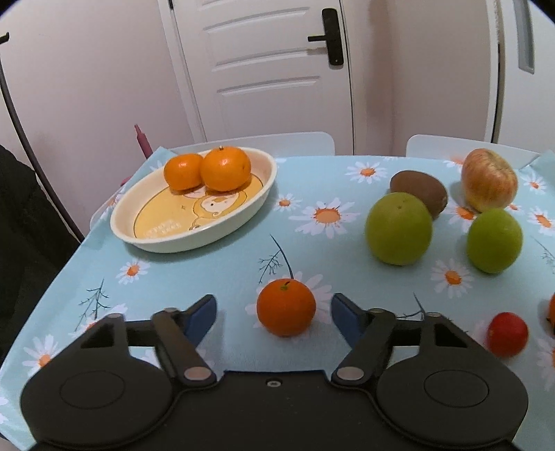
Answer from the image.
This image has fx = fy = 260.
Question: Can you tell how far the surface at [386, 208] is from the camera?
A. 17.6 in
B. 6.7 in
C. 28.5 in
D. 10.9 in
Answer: B

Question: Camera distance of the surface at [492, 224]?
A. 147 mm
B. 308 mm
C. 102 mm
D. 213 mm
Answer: A

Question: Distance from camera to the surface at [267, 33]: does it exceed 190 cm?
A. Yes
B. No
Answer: B

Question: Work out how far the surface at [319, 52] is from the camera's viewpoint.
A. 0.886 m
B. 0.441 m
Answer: A

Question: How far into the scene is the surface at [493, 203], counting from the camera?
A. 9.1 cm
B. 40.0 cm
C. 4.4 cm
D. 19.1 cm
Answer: D

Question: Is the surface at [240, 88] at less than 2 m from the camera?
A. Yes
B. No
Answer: A

